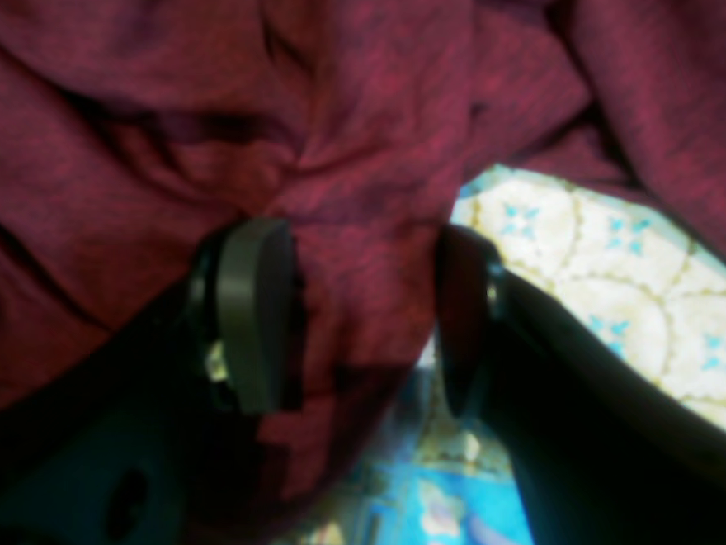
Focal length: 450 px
distance from camera to the spot at pixel (417, 402)? In cm, please. Just the number.
Answer:
12.0
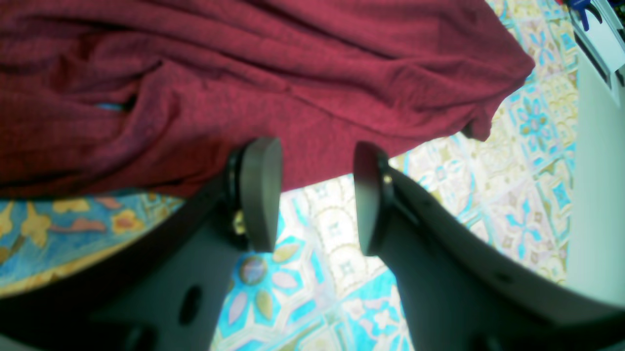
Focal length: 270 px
distance from camera to the spot at pixel (432, 311)? In cm, please. Just the number.
Answer:
6.9
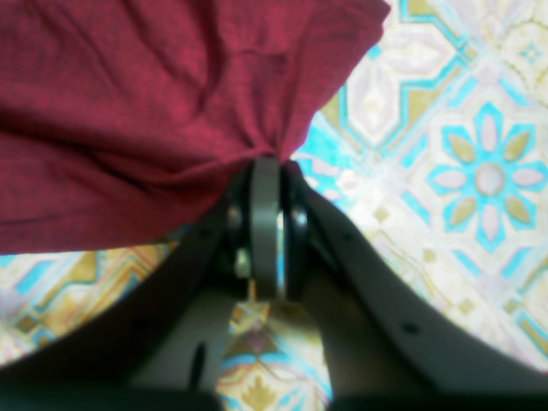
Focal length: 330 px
distance from camera to the spot at pixel (1, 78)? In cm, please. Just the number.
Answer:
13.7
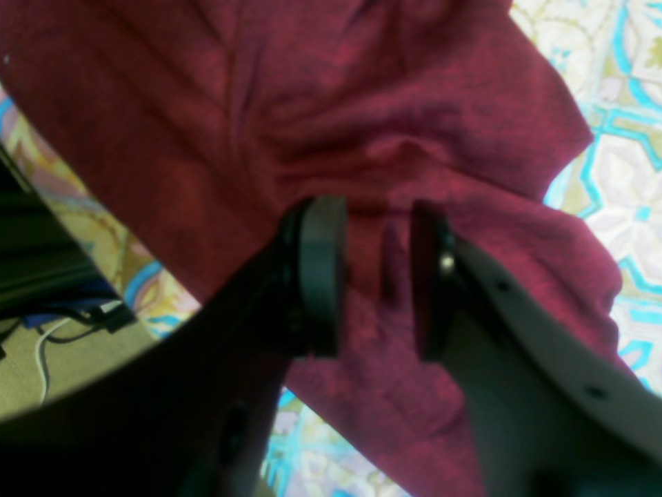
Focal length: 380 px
distance from camera to the spot at pixel (32, 132)? In cm, please. Just the number.
Answer:
16.2
